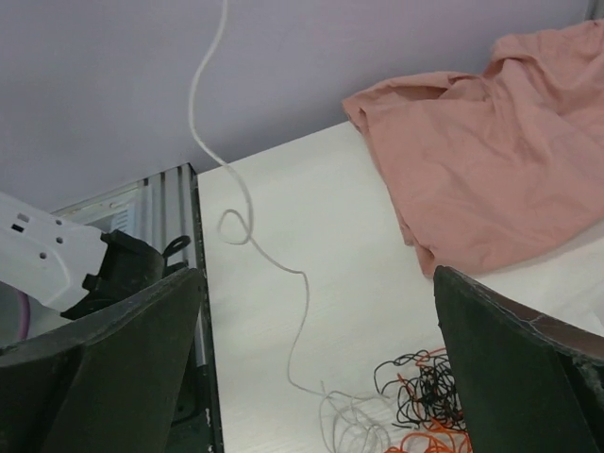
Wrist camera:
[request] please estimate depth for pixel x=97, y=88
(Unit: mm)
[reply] 570 millimetres.
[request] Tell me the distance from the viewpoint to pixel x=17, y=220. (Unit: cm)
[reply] 31.5 centimetres.
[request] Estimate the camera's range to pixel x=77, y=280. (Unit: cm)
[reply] 33.2 centimetres.
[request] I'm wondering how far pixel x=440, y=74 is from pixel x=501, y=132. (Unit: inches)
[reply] 5.4 inches.
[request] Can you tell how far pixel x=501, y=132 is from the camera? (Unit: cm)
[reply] 52.2 centimetres.
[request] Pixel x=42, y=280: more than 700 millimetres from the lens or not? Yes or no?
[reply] No.
